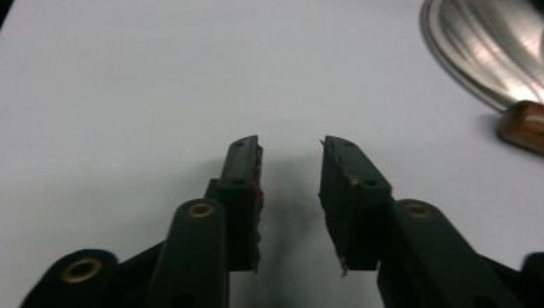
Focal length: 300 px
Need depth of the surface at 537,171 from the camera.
13.0cm or so.
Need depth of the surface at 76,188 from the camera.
11.7cm or so.
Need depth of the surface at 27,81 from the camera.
14.6cm or so.
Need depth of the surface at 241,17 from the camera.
18.1cm or so.
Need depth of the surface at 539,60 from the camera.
16.2cm or so.
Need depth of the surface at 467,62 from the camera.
16.1cm or so.
